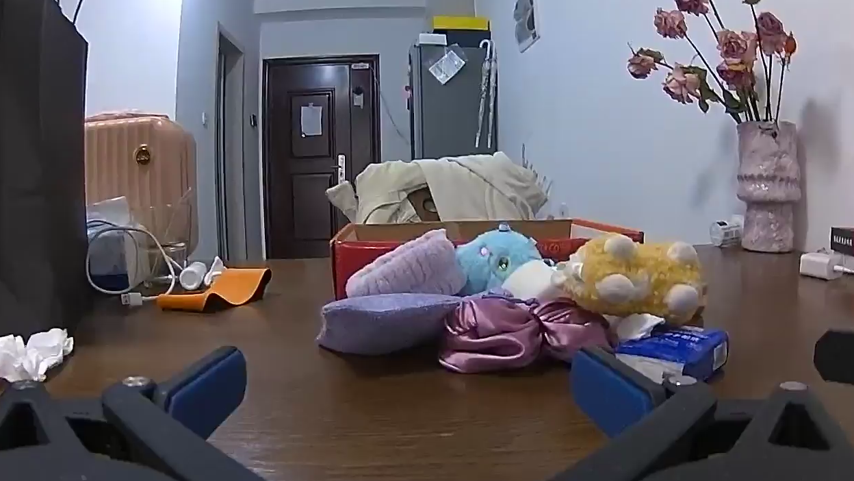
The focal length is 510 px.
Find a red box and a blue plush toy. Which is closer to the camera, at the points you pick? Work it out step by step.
Red box: at (848, 239), depth ~ 54.4 cm
Blue plush toy: at (490, 257), depth ~ 44.4 cm
Comparison: 44.4 < 54.4
Closer to the camera: blue plush toy
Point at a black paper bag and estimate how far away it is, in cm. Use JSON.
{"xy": [7, 186], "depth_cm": 33.3}
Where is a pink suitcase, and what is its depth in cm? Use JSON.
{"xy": [140, 159], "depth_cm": 66.9}
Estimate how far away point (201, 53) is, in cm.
316.0
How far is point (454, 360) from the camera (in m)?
0.340
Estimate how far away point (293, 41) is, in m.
4.868
